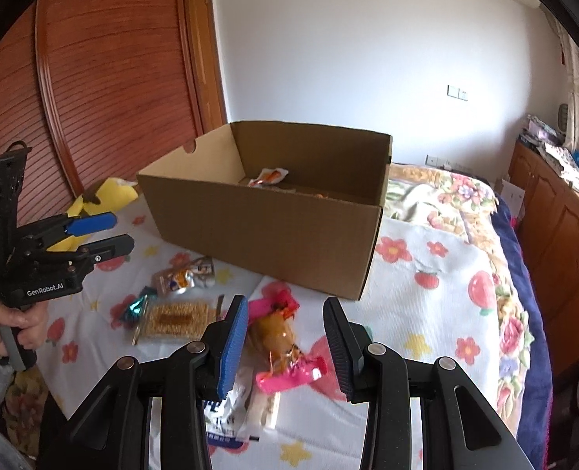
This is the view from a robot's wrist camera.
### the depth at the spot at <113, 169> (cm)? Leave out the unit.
70

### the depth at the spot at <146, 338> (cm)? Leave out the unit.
20

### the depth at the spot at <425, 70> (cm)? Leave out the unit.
120

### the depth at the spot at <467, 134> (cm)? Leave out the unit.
134

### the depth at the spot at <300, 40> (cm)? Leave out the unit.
139

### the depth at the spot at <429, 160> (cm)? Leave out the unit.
162

